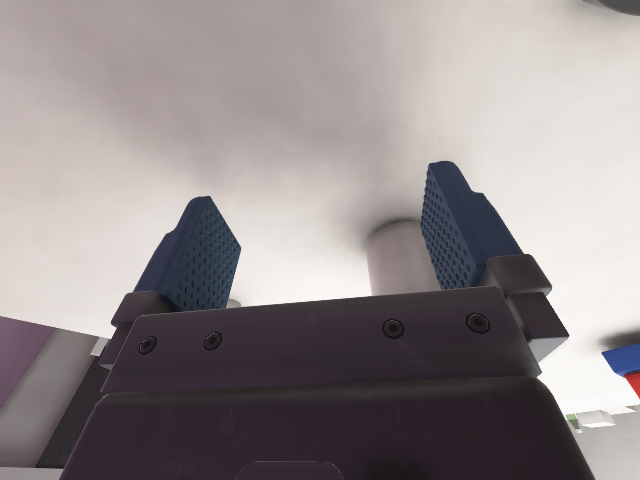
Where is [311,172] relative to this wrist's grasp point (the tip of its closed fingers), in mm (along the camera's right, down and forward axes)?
(-5, -25, 24)

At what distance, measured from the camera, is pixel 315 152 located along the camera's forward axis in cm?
14.5

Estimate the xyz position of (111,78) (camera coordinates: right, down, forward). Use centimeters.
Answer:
(-9.2, -7.1, 11.9)

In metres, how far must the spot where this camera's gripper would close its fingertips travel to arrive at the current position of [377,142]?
0.048

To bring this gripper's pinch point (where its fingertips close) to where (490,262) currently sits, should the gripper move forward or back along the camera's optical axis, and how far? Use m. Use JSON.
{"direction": "back", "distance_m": 0.057}

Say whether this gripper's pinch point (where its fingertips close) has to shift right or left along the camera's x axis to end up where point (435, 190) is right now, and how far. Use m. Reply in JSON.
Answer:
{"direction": "right", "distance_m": 0.044}

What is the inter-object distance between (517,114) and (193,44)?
0.147 meters

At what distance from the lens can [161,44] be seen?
0.110m

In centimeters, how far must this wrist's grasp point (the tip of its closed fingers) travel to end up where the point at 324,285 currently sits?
12.3

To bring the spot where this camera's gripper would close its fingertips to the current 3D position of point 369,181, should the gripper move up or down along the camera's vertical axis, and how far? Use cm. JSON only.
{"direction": "up", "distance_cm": 2.1}

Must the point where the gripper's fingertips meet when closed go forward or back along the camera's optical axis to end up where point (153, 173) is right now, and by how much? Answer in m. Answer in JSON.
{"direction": "forward", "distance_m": 0.025}

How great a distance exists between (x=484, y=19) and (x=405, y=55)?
0.097 feet

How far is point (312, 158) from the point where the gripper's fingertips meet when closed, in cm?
3.5

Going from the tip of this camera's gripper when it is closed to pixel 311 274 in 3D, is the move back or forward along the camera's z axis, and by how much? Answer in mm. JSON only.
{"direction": "forward", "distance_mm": 98}

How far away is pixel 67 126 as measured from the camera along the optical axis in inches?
5.35

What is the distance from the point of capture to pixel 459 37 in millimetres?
107

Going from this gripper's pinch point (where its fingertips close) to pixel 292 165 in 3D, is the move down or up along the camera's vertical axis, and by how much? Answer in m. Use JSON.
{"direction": "up", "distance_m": 0.028}

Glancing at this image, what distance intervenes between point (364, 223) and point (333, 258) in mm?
43

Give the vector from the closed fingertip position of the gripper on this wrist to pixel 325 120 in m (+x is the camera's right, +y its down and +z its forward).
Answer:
(0.002, -0.045, 0.002)

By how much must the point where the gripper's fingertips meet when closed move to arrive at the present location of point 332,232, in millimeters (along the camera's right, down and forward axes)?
(8, 8, 60)
